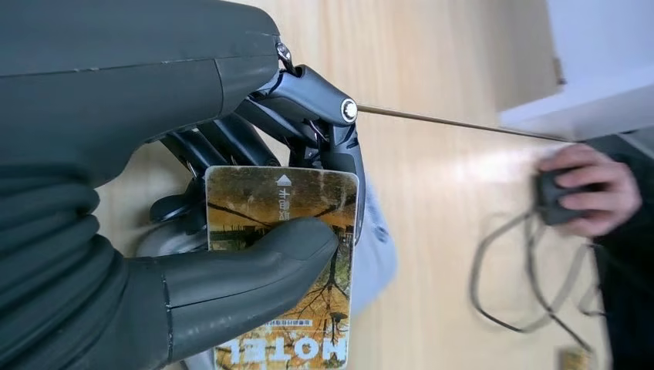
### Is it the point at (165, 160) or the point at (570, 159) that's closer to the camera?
That's the point at (165, 160).

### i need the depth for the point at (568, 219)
Maybe 379 millimeters.

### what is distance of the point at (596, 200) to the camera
It's about 362 millimeters away.

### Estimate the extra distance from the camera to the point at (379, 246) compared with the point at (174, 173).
by 43 millimeters

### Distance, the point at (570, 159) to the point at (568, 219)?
Close to 69 millimeters.

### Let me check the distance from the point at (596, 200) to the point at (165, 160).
roughly 426 millimeters

